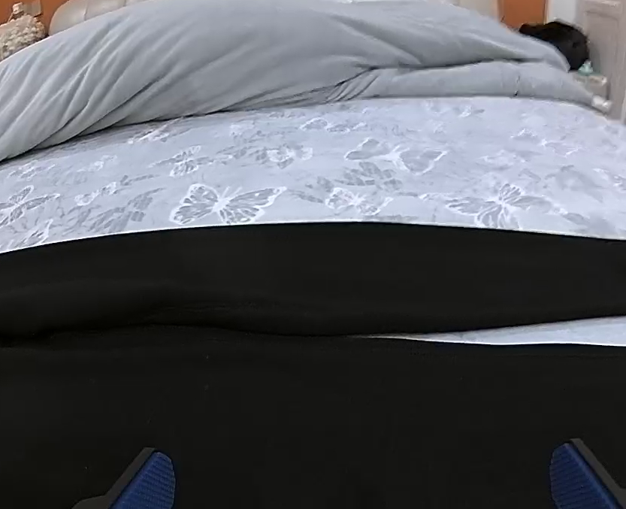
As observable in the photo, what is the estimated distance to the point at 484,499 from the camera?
200 mm

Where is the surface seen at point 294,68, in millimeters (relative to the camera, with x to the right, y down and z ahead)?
(-45, -387, 905)

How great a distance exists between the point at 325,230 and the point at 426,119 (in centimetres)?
51.0

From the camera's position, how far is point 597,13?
167.1 centimetres

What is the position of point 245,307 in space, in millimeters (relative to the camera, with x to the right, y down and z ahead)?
(-47, 36, 319)

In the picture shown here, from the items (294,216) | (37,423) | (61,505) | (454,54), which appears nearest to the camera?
(61,505)

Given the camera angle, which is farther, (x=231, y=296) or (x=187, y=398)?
(x=231, y=296)

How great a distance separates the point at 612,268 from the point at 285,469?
333 millimetres

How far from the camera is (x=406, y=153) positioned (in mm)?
657

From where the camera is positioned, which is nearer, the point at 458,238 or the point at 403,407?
the point at 403,407

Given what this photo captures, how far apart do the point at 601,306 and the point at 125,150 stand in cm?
78.7

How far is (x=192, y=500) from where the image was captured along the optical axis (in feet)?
0.694

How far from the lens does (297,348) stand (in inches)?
11.65

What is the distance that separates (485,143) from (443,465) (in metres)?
0.607

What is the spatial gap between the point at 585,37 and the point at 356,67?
1478 mm

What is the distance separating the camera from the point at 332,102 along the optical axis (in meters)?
0.958

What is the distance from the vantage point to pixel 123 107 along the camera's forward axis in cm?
89.0

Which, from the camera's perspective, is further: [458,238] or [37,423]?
[458,238]

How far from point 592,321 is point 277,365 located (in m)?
0.247

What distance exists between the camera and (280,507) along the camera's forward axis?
20.7 cm

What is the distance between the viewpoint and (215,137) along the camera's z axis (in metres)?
0.787

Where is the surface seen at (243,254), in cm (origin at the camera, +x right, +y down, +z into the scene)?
(-5.7, -0.1, 37.9)

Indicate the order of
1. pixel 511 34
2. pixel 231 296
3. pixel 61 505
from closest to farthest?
pixel 61 505 < pixel 231 296 < pixel 511 34
